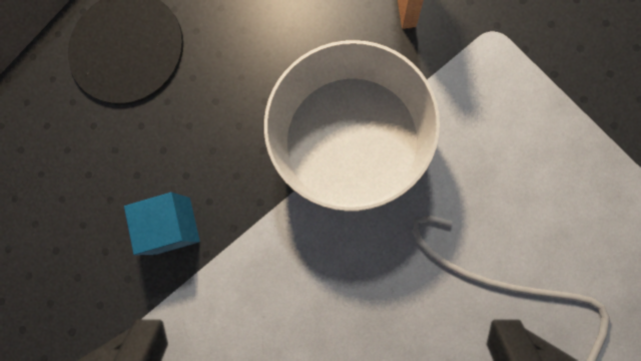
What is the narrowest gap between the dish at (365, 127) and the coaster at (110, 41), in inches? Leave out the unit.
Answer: 3.6
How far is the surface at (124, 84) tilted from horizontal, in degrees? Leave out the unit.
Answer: 0
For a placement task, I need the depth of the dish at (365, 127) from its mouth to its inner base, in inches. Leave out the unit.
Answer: 1.7
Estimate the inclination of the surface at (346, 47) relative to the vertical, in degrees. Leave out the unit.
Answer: 4
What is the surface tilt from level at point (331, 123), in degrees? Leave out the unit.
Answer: 0
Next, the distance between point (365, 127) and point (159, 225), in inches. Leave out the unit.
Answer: 5.8
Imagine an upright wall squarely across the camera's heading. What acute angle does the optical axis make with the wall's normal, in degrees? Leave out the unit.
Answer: 80
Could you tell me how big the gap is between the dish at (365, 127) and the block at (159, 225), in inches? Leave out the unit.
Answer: 2.7
